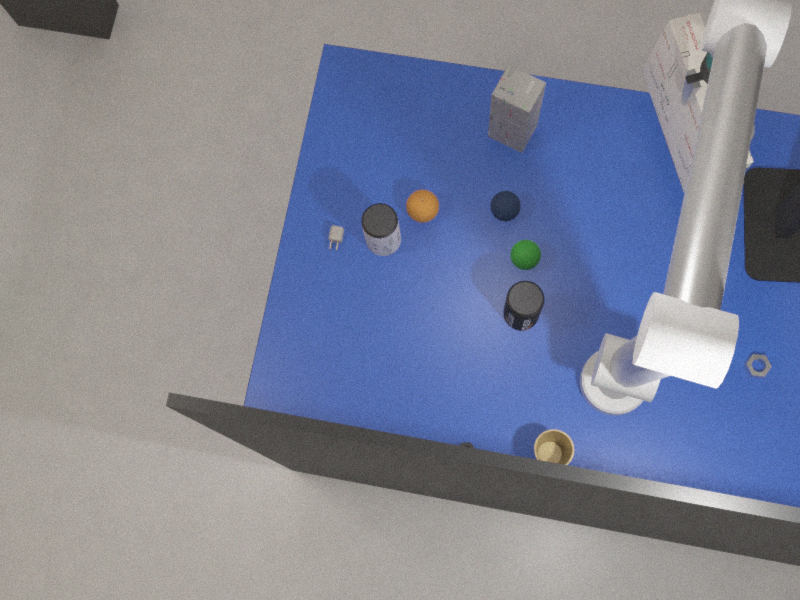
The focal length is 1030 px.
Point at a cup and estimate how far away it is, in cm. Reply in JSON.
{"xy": [554, 447], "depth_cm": 184.2}
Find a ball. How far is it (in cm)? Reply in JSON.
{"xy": [505, 206], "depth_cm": 189.9}
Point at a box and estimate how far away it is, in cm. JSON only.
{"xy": [515, 108], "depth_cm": 181.0}
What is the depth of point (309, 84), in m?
2.879
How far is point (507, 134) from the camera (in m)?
1.933
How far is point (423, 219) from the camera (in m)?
1.919
